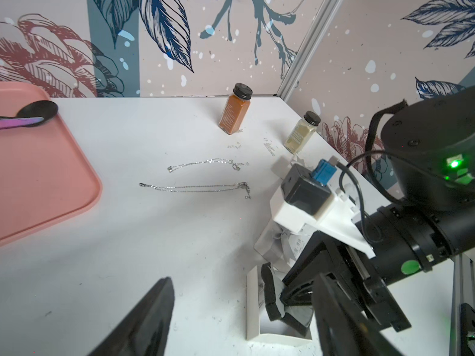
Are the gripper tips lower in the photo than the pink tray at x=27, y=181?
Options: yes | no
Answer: yes
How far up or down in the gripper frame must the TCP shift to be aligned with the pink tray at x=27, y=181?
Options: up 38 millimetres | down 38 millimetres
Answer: down 38 millimetres
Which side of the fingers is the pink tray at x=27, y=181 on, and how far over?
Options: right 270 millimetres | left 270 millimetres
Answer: left 270 millimetres
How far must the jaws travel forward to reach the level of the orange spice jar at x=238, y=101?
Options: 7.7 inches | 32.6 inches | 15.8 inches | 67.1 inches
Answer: 15.8 inches
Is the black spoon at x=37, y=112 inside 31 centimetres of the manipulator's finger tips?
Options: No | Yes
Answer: No
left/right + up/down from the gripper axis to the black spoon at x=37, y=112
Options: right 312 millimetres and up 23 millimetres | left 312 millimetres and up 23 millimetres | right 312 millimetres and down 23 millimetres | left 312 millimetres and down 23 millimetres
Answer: left 312 millimetres and up 23 millimetres
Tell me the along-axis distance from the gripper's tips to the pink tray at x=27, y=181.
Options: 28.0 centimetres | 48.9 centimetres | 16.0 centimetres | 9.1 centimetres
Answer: 16.0 centimetres
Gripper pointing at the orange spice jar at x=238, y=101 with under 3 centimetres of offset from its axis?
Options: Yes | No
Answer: Yes
